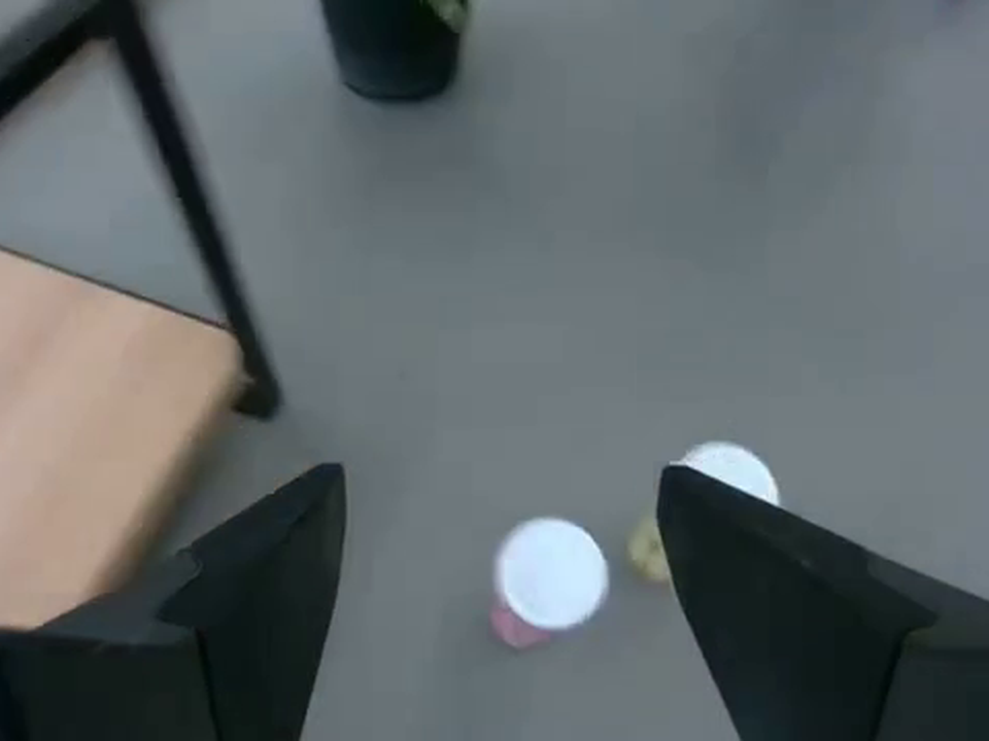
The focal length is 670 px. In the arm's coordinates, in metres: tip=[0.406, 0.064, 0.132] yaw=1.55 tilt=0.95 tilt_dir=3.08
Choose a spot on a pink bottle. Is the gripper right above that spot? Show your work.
Pink bottle: pixel (547, 577)
Spot straight below the gripper: (457, 661)
Offset right in the picture ≈ 0.019 m
Offset up in the picture ≈ 0.007 m
Picture right, in the arm's axes = (cos(yaw), sin(yaw)) = (cos(1.55), sin(1.55)) = (0.021, 1.000)
Picture up, in the arm's axes = (-sin(yaw), cos(yaw)) = (-1.000, 0.021)
Move = offset right × picture right + offset up × picture up = 0.019 × (0.021, 1.000) + 0.007 × (-1.000, 0.021) = (-0.007, 0.019) m
Target = tip + move = (0.406, 0.064) + (-0.007, 0.019) = (0.399, 0.083) m
Length of the move = √((-0.007)² + 0.019²) = 0.02025 m
Lined up (within 0.02 m)? 0.02025 ≥ 0.02, so no
